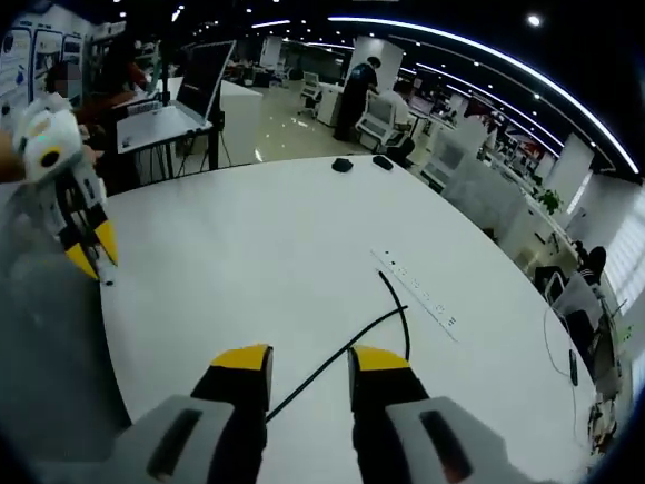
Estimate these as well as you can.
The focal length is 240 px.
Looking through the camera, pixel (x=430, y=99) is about 2634 mm away.
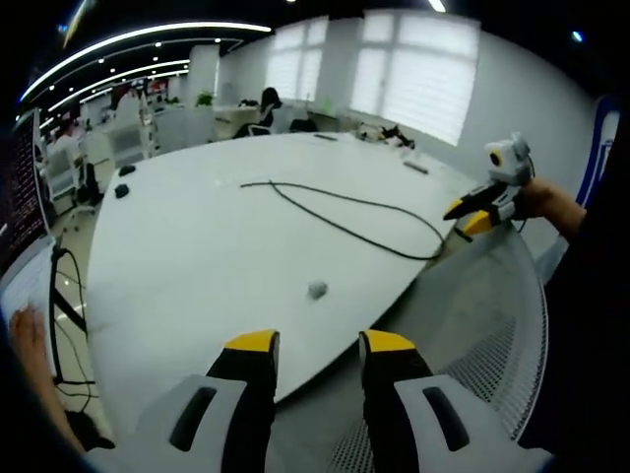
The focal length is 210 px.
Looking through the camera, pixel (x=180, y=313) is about 266 mm away.
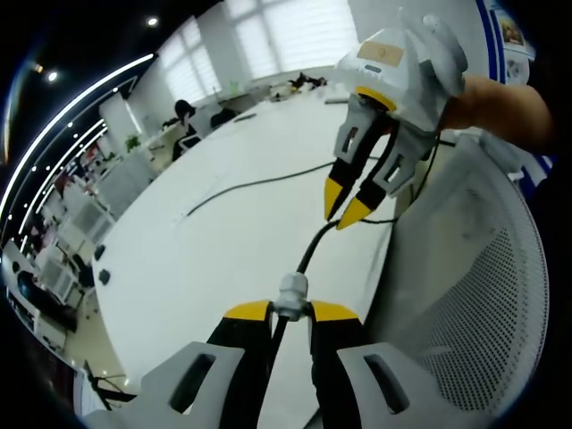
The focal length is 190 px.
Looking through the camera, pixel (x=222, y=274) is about 370 mm away.
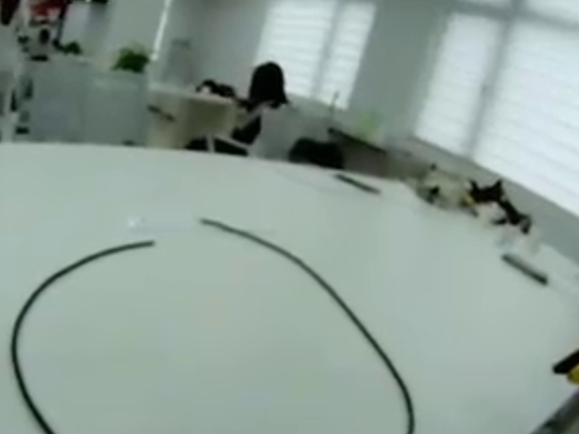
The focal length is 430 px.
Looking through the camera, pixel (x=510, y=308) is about 830 mm away.
